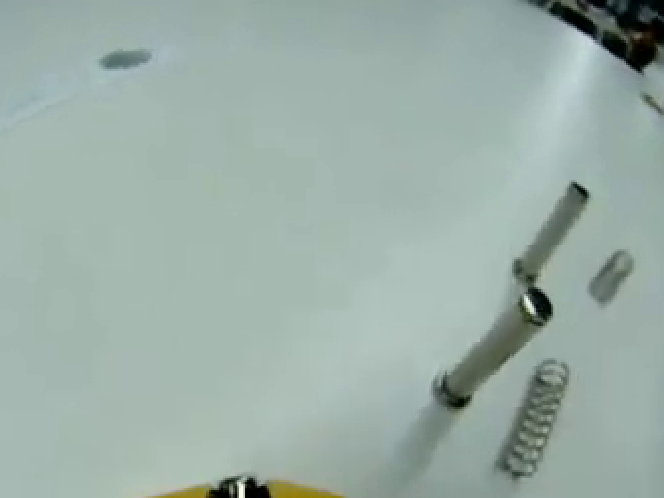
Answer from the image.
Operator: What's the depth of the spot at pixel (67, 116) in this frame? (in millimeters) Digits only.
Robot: 223
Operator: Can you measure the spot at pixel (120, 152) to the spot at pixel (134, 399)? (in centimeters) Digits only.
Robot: 14.1
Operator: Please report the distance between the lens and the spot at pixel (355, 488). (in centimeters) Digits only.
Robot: 12.5
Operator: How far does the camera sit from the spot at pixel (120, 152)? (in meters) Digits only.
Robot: 0.207
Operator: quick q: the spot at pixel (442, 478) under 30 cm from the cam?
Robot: Yep.
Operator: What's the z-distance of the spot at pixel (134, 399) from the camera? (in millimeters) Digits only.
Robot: 124
